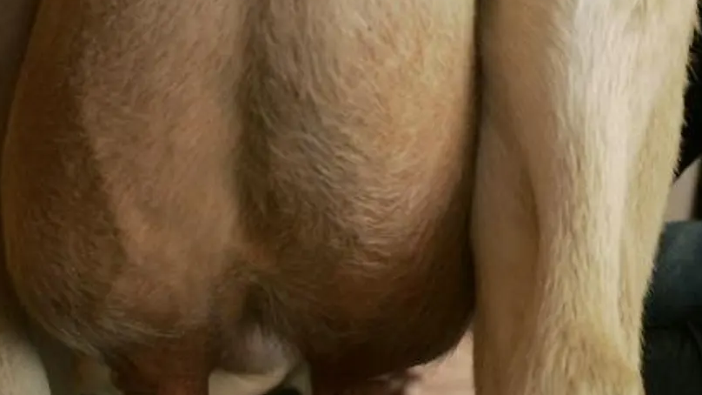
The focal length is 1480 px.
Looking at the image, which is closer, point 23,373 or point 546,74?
point 546,74

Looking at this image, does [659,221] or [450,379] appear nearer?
[659,221]

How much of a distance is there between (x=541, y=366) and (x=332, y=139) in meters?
0.18

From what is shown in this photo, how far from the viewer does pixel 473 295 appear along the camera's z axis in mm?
984

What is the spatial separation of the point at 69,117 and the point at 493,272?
0.27 meters

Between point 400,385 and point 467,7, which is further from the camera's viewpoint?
point 400,385

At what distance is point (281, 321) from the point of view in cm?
101

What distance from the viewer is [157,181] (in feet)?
2.98

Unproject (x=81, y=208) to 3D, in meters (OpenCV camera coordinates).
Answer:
(-0.16, 0.01, 0.92)

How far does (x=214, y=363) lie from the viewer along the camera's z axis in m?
1.06

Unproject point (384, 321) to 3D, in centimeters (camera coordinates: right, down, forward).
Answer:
(2, 8, 99)

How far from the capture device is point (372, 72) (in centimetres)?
87

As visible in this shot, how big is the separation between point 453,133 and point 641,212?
0.13 m

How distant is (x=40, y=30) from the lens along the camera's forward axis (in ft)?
2.99

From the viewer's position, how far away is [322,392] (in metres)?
1.10

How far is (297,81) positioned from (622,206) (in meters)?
0.21

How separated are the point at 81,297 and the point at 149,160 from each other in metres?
0.11

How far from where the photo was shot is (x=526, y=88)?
87 centimetres

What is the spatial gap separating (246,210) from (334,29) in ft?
0.47

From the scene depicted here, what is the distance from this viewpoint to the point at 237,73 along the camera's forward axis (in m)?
0.89

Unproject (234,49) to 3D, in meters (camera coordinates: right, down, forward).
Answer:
(-0.07, -0.09, 0.88)
